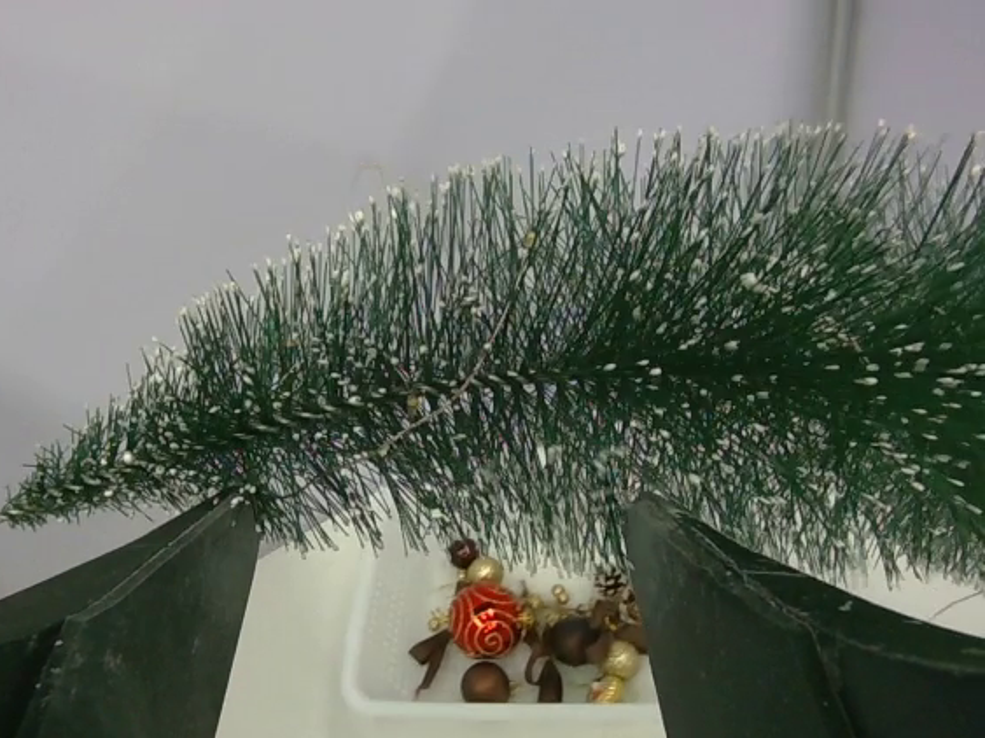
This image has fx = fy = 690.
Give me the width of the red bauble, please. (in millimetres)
68 millimetres
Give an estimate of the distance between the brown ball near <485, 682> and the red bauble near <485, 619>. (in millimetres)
57 millimetres
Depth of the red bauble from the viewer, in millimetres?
659 millimetres
